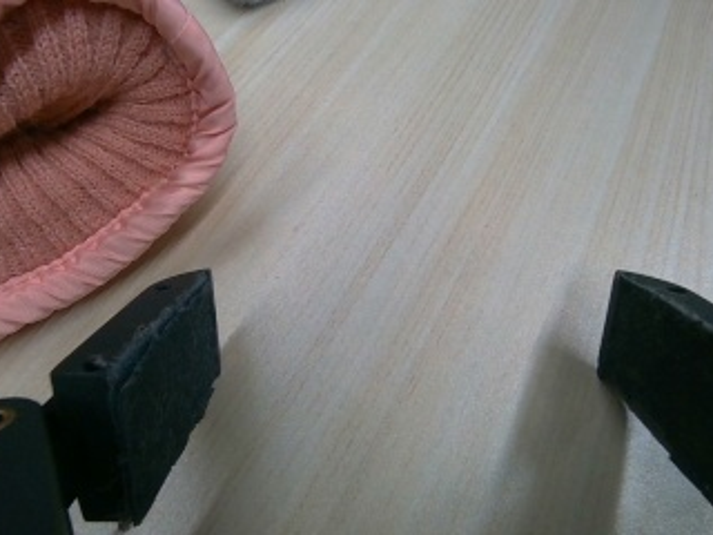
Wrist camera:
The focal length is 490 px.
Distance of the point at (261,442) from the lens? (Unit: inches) Estimated at 3.8 in.
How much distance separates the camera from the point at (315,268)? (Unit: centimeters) I'd estimate 11.5 cm.
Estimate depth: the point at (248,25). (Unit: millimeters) I'd estimate 157 mm.
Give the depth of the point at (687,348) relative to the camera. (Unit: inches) About 2.8 in from the camera.
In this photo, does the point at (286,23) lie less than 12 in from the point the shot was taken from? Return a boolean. True
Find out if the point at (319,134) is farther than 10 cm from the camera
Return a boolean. True
